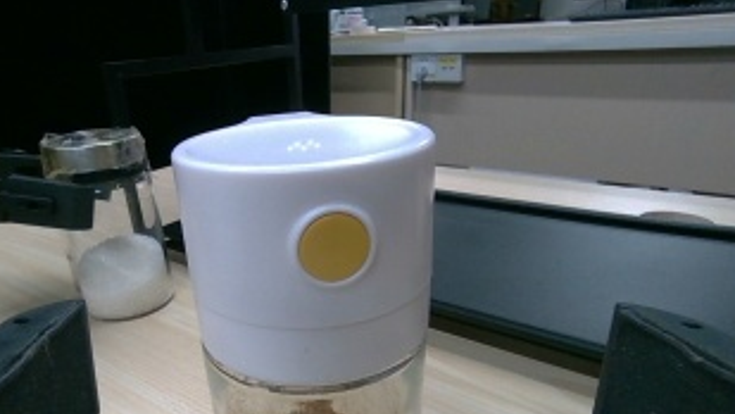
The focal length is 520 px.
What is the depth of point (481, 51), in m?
1.55
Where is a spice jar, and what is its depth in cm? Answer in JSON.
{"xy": [310, 353], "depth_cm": 12.7}
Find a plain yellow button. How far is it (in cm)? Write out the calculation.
Location: (334, 246)
Edges: (298, 247), (369, 247)
Apparent span = 369 - 298 = 71 px
True span ≈ 1.6 cm
Depth = focal length · true span / apparent span = 520 · 1.6 / 71 = 11.7 cm
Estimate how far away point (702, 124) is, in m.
1.33
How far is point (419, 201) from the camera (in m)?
0.12
